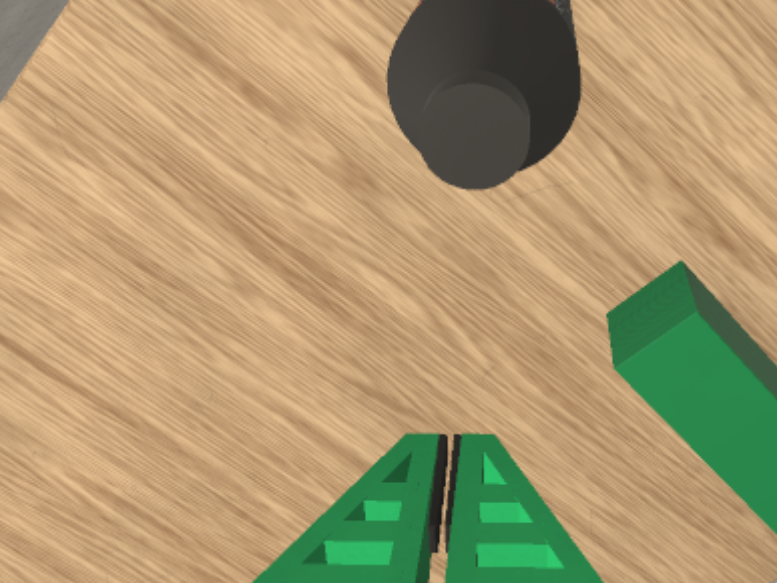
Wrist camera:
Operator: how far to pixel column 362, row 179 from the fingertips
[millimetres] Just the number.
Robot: 291
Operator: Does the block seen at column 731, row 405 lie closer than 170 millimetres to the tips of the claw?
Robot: nope
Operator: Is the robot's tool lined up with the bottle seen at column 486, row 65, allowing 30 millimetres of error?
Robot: yep
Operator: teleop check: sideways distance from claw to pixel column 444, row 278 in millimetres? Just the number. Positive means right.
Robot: -26
